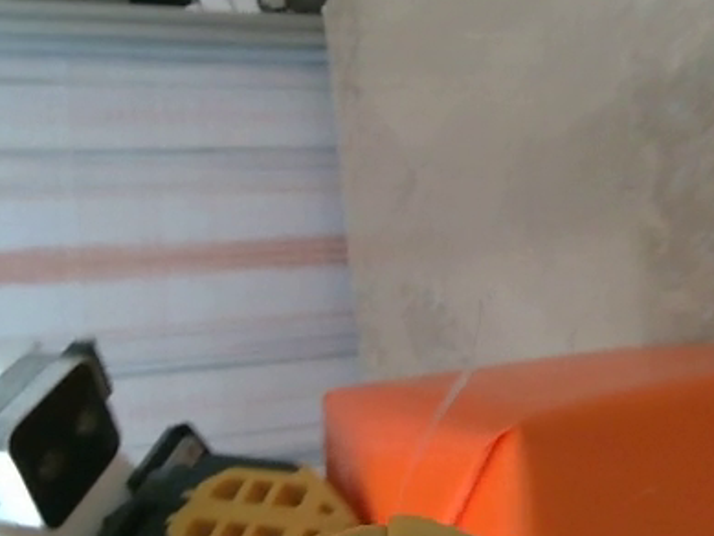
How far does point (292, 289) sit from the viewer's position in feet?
2.643

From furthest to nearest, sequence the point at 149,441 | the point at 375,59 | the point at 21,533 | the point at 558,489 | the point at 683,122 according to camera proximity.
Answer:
the point at 149,441
the point at 375,59
the point at 683,122
the point at 21,533
the point at 558,489

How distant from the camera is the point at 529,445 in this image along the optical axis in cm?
14.4

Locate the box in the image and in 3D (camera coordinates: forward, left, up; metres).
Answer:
[687,502], at (0.151, -0.071, -0.051)

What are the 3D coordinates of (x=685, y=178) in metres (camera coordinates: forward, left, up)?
(0.296, -0.137, 0.037)

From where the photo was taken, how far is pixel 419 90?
56.8 centimetres

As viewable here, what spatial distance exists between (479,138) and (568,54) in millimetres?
109

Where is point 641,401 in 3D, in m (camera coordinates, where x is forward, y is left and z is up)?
(0.155, -0.062, -0.029)

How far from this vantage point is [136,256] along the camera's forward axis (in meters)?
0.766

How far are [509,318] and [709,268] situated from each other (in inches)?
6.81

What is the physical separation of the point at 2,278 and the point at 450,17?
504mm

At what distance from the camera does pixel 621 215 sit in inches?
13.28

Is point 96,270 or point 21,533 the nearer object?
point 21,533

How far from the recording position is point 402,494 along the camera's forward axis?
0.192 meters

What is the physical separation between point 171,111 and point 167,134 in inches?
1.06

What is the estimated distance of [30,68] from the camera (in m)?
0.759

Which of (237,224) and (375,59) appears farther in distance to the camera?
(237,224)

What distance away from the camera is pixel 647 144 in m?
0.318
